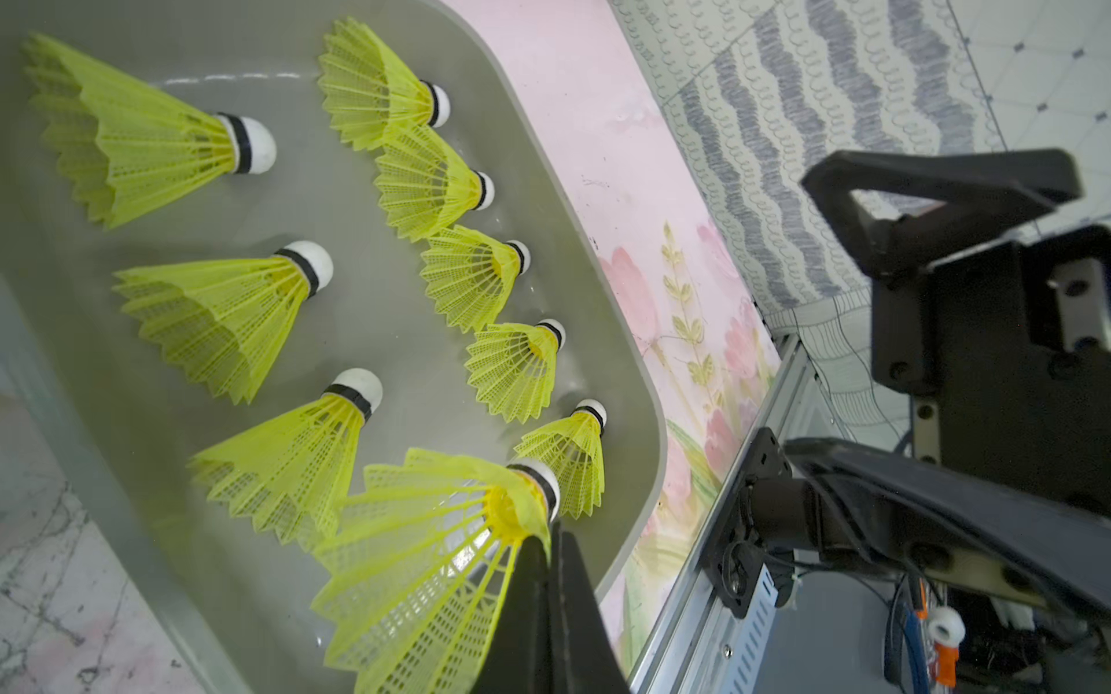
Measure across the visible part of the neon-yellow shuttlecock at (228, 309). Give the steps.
Physical span ≈ 6.0 cm
Edges: (220, 260), (243, 399)
Span in pixels = √((243 − 220)² + (399 − 260)²) = 141 px
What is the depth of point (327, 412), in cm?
18.7
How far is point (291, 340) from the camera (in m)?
0.211
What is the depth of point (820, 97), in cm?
47.5
